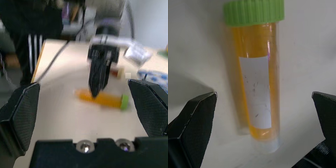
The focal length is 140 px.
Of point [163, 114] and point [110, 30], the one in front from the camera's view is point [163, 114].
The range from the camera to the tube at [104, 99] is 11.1 inches.
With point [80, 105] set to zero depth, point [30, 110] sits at -8.1 inches.
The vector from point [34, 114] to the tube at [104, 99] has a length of 8.3 inches.
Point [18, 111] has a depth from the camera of 2.5 inches.
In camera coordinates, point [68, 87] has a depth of 13.2 inches.
